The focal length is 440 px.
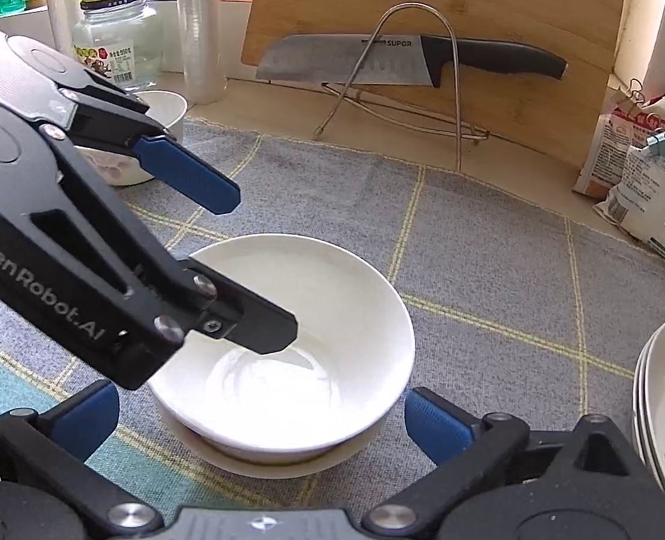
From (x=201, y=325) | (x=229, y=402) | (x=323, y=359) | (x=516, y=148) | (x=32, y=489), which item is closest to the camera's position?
(x=32, y=489)

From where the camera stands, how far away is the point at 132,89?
47.1cm

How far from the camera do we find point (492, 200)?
38.4cm

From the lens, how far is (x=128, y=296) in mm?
86

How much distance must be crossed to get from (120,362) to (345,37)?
1.243ft

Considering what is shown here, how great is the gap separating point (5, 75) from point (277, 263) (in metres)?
0.133

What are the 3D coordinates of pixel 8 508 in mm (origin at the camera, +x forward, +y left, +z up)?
(44, 45, -34)

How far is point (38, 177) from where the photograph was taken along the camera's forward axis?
8.5 cm

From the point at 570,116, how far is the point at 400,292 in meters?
0.233

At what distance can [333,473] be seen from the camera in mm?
206

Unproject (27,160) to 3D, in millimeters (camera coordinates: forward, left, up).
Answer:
(85, 71, 27)

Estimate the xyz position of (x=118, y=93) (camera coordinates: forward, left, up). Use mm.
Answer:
(173, 94, 82)

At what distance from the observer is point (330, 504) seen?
194mm

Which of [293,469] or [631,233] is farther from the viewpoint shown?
[631,233]

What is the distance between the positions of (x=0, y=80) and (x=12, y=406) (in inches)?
7.62

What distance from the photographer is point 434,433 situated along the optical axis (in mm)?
114

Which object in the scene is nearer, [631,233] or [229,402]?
[229,402]

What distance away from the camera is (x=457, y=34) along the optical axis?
0.350 m

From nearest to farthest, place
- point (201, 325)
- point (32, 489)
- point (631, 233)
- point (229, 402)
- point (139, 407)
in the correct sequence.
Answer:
point (32, 489) < point (201, 325) < point (229, 402) < point (139, 407) < point (631, 233)

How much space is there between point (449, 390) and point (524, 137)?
0.245 m

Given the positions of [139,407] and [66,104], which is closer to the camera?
[66,104]

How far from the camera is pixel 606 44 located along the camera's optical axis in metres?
0.304

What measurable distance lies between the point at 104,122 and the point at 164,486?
17.1cm
